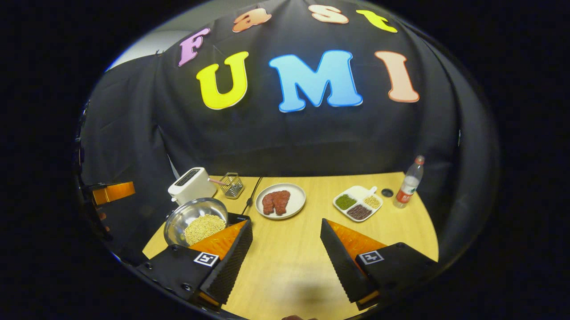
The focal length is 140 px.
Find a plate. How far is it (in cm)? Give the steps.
Location: (295, 203)
Opposite edges: (255, 201), (305, 201)
Size in the image = 305 - 255 = 50 px
Physical size ≈ 19.9 cm
Depth = focal length * physical size / size in the image = 140 * 19.9 / 50 = 55.7 cm
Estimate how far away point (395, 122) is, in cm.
48.4
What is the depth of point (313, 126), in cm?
58.3
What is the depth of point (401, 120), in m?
0.471
